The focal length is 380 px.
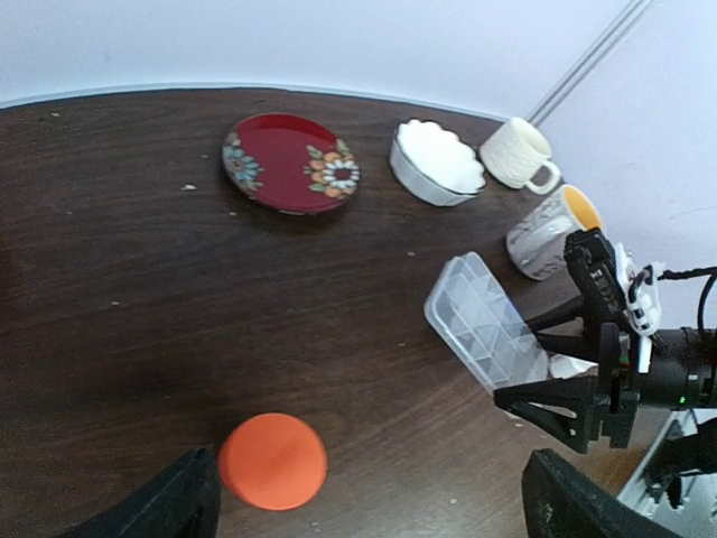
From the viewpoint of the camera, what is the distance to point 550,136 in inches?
31.74

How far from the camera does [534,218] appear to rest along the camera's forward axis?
0.465 metres

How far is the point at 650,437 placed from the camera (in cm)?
47.6

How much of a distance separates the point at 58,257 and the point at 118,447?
0.568 ft

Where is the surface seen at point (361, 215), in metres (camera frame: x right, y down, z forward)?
(-0.008, -0.073, 0.424)

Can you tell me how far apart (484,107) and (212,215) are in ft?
2.078

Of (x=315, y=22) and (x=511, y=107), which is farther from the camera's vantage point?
(x=511, y=107)

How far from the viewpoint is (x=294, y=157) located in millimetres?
414

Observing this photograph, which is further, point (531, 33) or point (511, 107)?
point (511, 107)

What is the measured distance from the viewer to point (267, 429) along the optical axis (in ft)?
0.584

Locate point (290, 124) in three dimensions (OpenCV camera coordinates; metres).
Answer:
(-0.095, -0.189, 0.427)

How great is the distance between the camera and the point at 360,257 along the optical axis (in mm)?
395

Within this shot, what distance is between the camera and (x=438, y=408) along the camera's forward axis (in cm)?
34.8

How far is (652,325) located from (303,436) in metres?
0.206

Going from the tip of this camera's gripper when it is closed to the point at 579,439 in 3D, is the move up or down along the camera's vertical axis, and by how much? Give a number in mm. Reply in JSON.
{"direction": "down", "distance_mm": 54}

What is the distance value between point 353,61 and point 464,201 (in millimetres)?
282

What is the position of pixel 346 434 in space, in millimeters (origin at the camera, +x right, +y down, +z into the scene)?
(-18, 129, 300)

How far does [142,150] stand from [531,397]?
429 millimetres

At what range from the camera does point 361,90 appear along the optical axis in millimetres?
573

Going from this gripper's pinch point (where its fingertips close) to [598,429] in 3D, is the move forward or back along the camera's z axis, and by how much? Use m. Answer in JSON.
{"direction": "forward", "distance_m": 0.105}

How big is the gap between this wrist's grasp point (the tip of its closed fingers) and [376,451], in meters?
0.230

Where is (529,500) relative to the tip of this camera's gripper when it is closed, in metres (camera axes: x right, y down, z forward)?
(0.045, 0.010, -0.004)

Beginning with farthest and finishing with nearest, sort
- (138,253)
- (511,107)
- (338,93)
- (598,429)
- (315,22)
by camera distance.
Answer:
(511,107), (338,93), (315,22), (138,253), (598,429)

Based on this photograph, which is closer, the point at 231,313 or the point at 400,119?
the point at 231,313

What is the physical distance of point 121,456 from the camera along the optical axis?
0.707 feet

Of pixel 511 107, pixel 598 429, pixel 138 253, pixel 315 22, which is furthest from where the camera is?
pixel 511 107

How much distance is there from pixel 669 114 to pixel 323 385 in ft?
2.672
